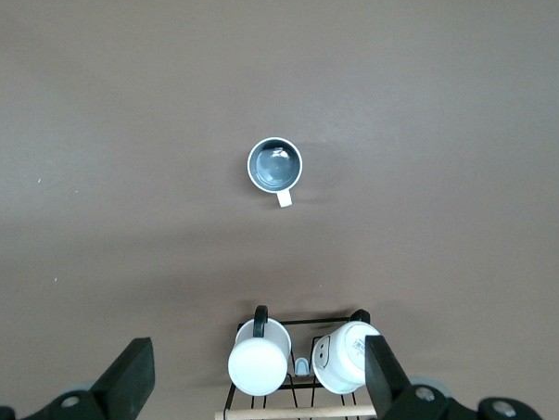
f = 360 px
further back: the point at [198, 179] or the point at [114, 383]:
The point at [198, 179].
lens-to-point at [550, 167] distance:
60.7 cm.
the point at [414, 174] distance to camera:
61.9 cm.
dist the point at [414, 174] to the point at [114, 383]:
59.1 cm.
